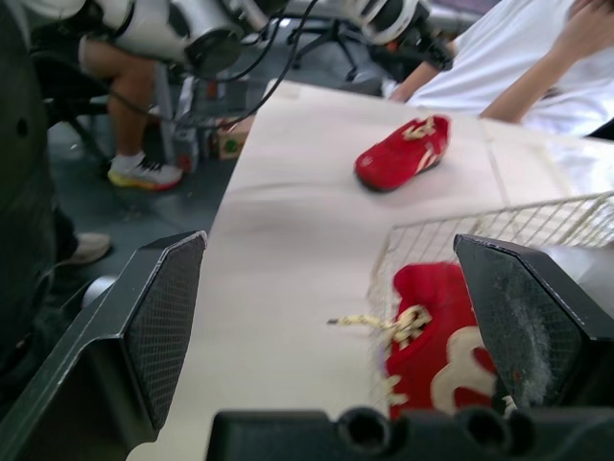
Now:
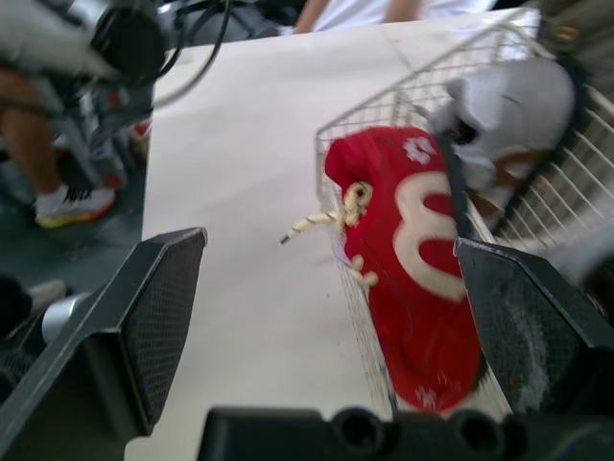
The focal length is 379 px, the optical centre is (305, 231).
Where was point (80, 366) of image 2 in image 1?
on the gripper
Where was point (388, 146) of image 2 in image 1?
[458, 288]
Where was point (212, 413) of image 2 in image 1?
on the gripper
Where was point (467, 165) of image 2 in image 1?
hidden
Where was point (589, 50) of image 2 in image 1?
out of view
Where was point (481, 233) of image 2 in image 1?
hidden
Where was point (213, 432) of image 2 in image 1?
on the gripper
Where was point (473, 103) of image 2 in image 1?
hidden
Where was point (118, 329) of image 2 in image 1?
on the gripper
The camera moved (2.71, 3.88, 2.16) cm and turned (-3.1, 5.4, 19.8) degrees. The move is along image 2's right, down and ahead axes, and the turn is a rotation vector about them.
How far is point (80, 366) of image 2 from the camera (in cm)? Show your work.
Match in image 1: it moves with the camera, so can't triangulate
Depth by eye: about 5.9 cm
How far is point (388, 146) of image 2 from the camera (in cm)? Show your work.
Match in image 1: (458, 288)
Lens distortion: small
With the camera's turn undone = (458, 288) rotated by (3.1, -5.4, -19.8) degrees = (424, 219)
Shift in y = 219 - 146 = 73 px
Pixels from centre = 219 - 231 = -12 px
Depth = (focal length * move down - pixels from centre * move ahead) / shift = (379 * 3.88 - (-12) * 2.16) / 73 = (1470.52 - (-25.92)) / 73 = 1496.44 / 73 = 20.5 cm
